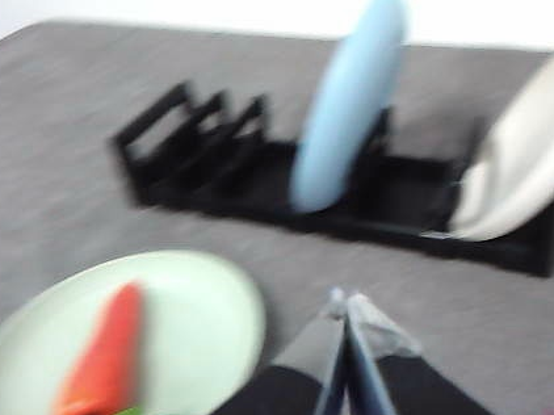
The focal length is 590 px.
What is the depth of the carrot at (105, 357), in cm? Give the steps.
Actual size ≈ 3.7 cm
Edge pixels: (86, 347), (135, 374)
Size in pixels = √((135 - 86)² + (374 - 347)²) = 56 px
Depth = focal length × actual size / size in pixels = 590 × 3.7 / 56 = 39.0 cm
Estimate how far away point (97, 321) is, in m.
0.468
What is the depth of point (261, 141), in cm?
60.4
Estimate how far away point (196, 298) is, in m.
0.473
